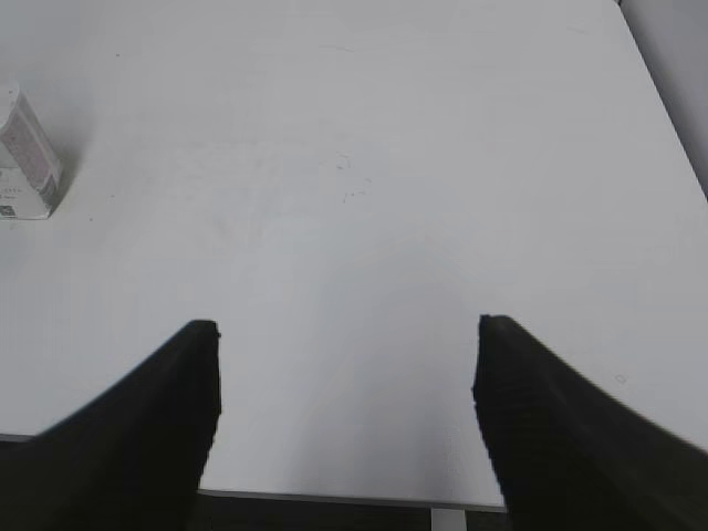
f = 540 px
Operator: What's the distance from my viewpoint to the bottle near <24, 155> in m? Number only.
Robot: 0.393
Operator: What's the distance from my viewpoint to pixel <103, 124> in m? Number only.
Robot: 0.503
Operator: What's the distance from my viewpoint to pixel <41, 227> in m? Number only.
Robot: 0.432
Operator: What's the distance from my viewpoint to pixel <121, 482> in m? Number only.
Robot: 0.072
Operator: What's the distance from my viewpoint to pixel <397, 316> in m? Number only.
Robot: 0.401
